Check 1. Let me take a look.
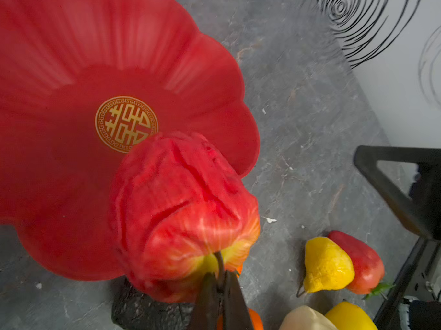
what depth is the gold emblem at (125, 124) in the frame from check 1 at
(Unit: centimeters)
22.2
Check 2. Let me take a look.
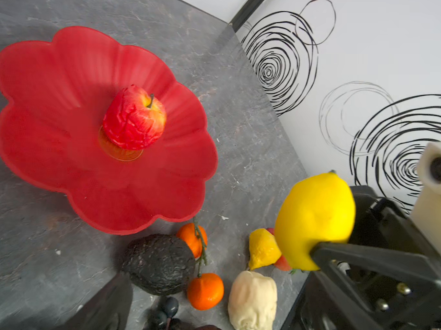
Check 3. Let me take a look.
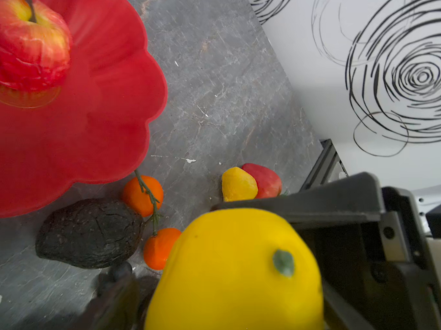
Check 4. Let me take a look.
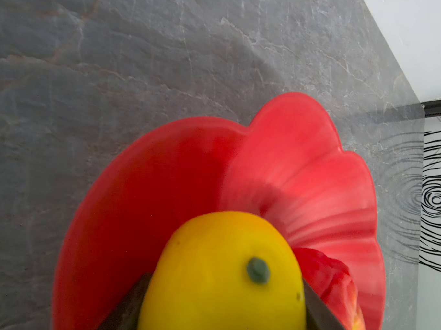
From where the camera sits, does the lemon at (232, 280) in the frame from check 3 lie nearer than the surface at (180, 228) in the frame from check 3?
yes
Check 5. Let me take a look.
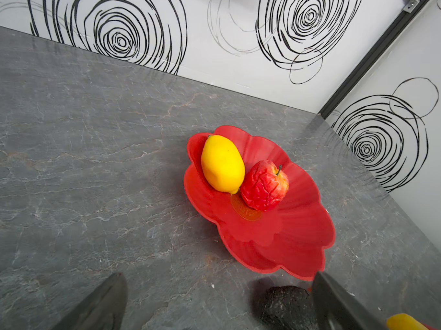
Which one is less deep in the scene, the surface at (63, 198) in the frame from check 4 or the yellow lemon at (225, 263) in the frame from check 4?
yellow lemon at (225, 263) in the frame from check 4
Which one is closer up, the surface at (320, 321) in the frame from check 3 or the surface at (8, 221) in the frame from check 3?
surface at (320, 321) in the frame from check 3
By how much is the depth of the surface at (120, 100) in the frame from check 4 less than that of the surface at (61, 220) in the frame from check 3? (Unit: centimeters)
6.7
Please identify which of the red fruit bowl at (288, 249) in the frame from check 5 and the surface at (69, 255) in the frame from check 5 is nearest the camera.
surface at (69, 255) in the frame from check 5
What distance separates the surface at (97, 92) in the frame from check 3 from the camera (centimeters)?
25.1
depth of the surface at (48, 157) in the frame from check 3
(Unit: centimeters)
20.2
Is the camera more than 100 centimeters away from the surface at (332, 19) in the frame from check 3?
no
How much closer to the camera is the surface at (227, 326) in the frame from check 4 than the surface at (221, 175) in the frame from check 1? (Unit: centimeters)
3.2
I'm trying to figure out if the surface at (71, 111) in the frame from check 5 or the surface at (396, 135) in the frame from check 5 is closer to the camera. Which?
surface at (71, 111) in the frame from check 5
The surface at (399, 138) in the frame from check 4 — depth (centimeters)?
39.5
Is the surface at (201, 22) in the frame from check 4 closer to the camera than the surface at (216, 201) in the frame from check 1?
no
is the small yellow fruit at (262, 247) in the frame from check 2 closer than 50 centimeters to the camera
yes
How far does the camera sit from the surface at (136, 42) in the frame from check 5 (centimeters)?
51.2
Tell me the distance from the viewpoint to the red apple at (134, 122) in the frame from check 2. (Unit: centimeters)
25.1
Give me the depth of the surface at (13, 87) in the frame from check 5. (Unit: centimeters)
31.3
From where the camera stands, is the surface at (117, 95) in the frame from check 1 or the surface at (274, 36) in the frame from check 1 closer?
surface at (117, 95) in the frame from check 1
